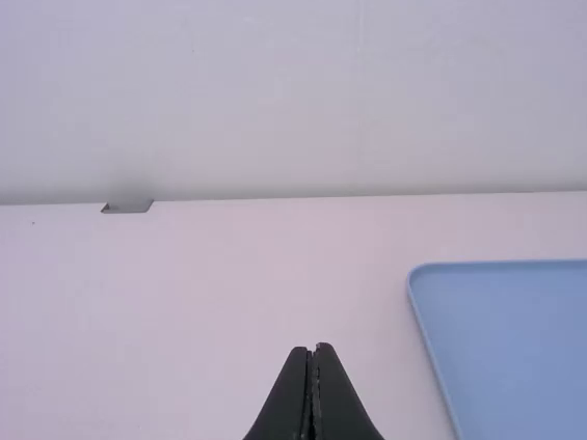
[request] If you stretched a string from the point at column 394, row 130 straight to the point at column 71, row 287, how long would it be? Roughly is fine.
[reply] 43 centimetres
[request] the depth at the point at column 167, row 430? Roughly is fine.
[reply] 29 centimetres
[request] What depth would a depth sensor at the camera report for the point at column 118, row 223? Roughly is fine.
[reply] 53 centimetres
